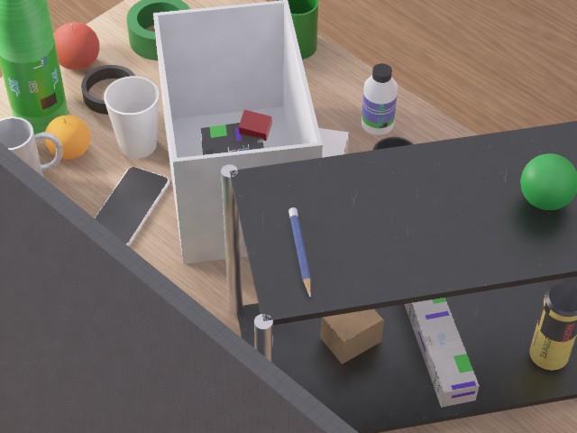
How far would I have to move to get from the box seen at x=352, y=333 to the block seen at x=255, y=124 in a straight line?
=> approximately 0.32 m
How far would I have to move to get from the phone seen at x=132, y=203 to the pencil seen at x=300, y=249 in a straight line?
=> approximately 0.50 m
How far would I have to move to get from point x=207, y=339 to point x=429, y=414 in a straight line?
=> approximately 0.52 m
